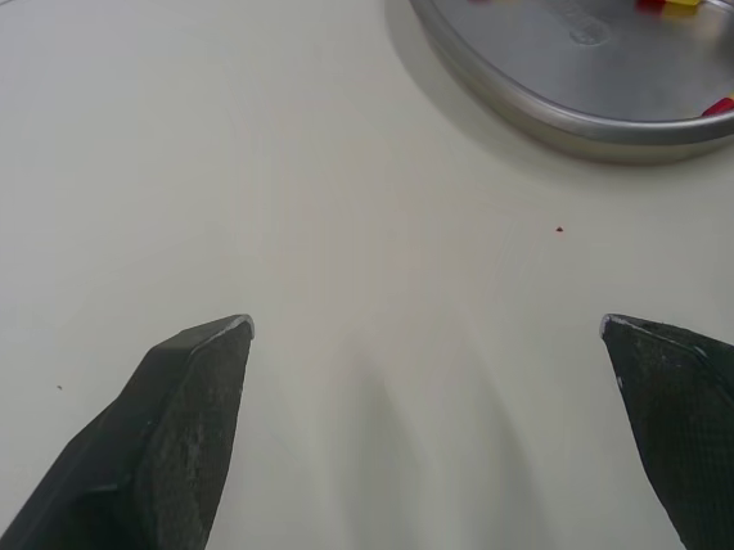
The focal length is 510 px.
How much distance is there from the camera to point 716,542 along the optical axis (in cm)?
6.6

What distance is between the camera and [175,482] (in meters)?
0.065

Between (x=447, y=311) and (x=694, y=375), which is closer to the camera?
(x=694, y=375)

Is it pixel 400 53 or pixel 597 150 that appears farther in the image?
pixel 400 53

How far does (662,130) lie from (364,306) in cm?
10.7

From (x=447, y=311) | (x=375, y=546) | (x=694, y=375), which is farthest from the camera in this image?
(x=447, y=311)

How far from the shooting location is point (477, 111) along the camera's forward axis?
18.9 cm

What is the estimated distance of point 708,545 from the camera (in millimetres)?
68

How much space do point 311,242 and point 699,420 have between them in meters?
0.130

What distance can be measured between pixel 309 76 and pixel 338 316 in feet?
0.353

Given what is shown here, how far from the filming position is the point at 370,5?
0.225 meters

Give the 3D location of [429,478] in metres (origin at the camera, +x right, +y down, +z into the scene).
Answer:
(0.018, 0.056, 0.139)

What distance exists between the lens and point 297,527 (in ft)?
0.454

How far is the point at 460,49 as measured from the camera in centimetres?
17.9

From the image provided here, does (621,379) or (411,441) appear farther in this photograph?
(411,441)

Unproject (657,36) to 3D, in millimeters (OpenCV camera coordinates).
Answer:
(110, -90, 188)

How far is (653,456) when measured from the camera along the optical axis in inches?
3.24

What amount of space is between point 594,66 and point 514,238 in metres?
0.079

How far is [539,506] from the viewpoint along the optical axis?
0.130m

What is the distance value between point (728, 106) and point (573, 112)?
57mm

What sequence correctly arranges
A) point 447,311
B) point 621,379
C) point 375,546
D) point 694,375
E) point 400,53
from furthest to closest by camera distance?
point 400,53 → point 447,311 → point 375,546 → point 621,379 → point 694,375

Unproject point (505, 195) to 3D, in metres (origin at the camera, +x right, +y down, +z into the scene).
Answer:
(0.047, -0.027, 0.172)

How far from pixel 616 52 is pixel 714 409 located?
0.543ft
